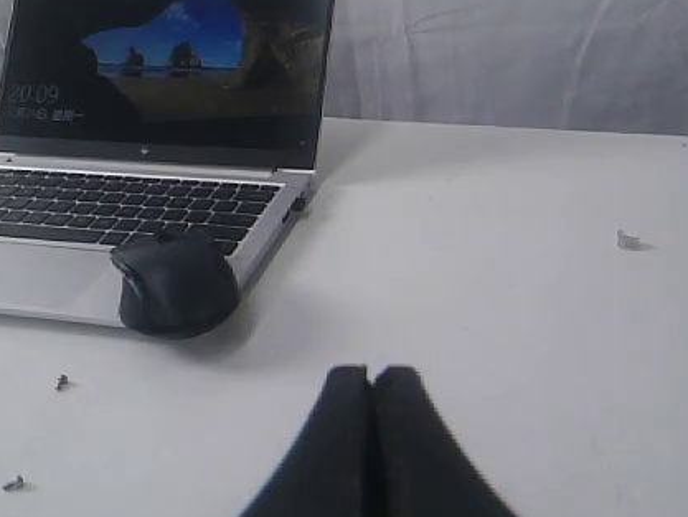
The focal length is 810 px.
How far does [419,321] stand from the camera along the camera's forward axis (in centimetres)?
49.7

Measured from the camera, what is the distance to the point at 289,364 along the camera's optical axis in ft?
1.538

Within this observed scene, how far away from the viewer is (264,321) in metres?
0.507

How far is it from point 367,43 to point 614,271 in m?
0.422

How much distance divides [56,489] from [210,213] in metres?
0.253

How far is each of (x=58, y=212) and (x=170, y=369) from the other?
0.222 meters

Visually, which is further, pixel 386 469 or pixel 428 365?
pixel 428 365

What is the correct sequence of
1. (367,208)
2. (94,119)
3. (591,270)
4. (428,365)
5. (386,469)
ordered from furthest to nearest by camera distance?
(94,119)
(367,208)
(591,270)
(428,365)
(386,469)

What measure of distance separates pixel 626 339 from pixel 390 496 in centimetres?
41.6

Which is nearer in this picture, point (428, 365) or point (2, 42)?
point (428, 365)

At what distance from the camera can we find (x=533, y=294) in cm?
51.2

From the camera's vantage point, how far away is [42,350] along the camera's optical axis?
49.7 centimetres

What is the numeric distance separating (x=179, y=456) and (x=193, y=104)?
0.359 metres

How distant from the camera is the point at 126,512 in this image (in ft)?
1.258

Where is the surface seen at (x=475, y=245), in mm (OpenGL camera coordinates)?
(93, 9, -570)

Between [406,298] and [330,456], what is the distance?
0.430 meters

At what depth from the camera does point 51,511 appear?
387 mm

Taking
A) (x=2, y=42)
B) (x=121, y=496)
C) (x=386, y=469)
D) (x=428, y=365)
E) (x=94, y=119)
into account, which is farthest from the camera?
(x=2, y=42)

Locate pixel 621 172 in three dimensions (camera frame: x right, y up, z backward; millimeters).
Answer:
(224, 69, -650)

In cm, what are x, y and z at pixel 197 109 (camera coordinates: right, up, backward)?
(-12.5, 12.6, -68.6)

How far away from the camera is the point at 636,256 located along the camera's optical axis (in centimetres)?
54.4

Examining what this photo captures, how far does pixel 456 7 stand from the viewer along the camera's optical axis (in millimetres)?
796
